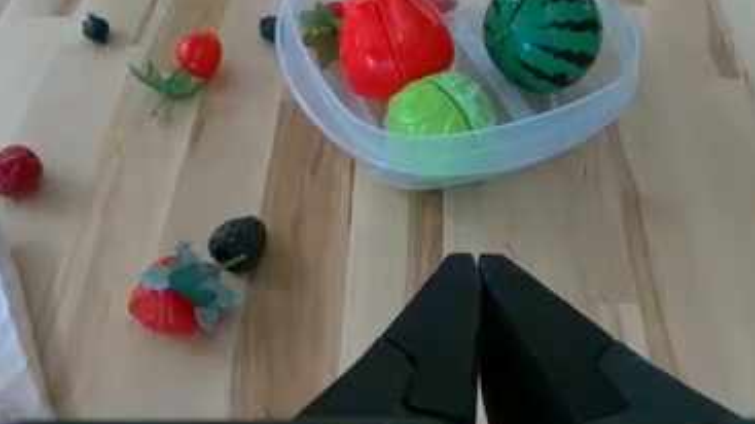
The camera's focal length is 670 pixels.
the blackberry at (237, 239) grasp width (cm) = 2.5
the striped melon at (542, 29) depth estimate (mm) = 320
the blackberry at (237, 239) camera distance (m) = 0.294
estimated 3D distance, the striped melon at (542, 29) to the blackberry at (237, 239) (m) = 0.172
